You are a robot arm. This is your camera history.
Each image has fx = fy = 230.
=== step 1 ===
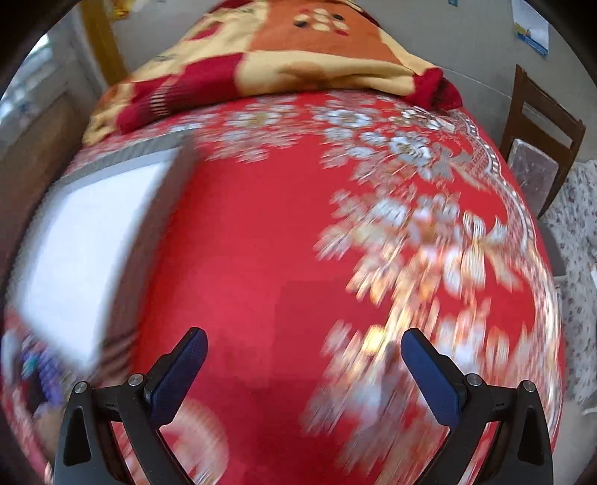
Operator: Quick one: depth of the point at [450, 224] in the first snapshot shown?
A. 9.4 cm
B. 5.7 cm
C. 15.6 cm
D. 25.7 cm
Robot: C. 15.6 cm
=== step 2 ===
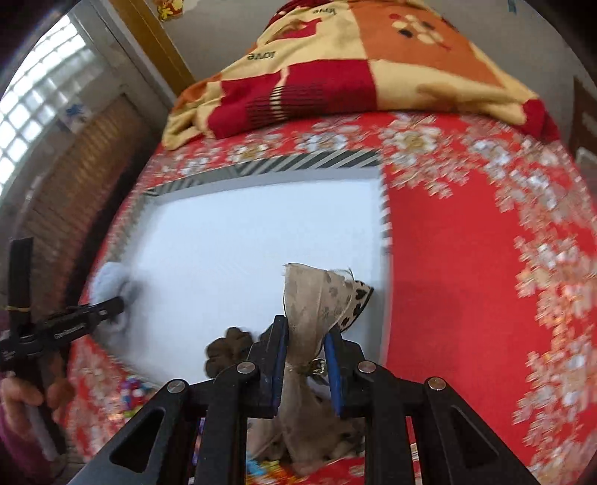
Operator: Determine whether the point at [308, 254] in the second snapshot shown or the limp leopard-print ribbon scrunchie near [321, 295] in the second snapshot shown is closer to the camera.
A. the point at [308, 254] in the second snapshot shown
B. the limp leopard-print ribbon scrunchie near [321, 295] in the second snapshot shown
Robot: B. the limp leopard-print ribbon scrunchie near [321, 295] in the second snapshot shown
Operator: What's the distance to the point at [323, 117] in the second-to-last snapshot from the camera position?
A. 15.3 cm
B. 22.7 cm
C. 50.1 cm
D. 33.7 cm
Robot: B. 22.7 cm
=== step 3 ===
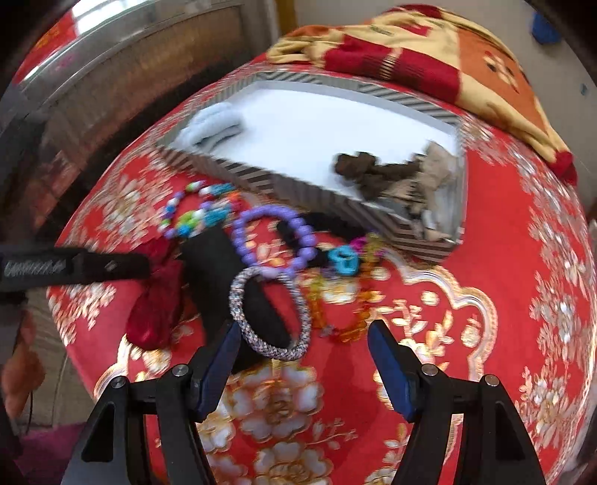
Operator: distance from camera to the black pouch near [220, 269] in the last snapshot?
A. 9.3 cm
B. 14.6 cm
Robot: B. 14.6 cm
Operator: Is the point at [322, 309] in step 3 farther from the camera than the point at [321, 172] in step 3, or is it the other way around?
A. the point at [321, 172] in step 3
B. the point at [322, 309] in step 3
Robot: A. the point at [321, 172] in step 3
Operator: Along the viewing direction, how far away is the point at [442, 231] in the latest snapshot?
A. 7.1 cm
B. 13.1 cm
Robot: B. 13.1 cm
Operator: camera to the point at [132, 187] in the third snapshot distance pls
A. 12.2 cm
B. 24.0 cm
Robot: B. 24.0 cm
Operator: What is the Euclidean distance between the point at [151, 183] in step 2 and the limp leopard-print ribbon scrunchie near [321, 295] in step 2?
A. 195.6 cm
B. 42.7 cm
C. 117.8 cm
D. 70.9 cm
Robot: B. 42.7 cm
